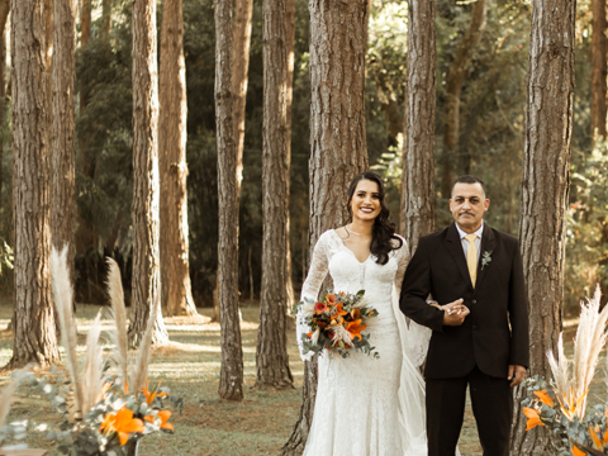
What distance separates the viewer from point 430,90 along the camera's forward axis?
11.4 metres

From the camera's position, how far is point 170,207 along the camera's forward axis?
21.9m

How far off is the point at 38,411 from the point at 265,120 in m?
4.14

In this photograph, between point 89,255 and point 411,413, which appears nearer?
point 411,413

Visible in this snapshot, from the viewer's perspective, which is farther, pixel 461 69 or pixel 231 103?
pixel 461 69

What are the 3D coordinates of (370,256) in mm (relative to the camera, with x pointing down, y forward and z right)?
(185, 7441, 433)

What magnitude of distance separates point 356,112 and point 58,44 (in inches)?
379

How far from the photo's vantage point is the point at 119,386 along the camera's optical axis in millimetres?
6512

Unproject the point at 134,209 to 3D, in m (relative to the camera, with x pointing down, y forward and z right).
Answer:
(-0.28, 17.69, -2.55)

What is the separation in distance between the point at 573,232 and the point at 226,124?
327 inches

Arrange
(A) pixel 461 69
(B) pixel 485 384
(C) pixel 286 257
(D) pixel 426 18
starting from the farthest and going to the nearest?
(A) pixel 461 69, (C) pixel 286 257, (D) pixel 426 18, (B) pixel 485 384

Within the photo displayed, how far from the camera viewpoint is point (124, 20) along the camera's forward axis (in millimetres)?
29536

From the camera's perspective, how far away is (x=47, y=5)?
25945mm

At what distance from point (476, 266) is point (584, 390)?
1158 mm

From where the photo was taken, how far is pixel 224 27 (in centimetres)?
1524

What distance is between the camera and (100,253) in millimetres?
27508

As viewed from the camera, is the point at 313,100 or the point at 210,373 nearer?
the point at 313,100

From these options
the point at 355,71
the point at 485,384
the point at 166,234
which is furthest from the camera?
the point at 166,234

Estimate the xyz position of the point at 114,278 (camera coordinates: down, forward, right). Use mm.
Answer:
(242, 5674, -913)

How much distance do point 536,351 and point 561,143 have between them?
1.73 meters

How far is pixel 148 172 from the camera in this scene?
56.7 feet

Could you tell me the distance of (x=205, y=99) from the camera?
2915 cm

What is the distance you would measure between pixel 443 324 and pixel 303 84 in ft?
72.7
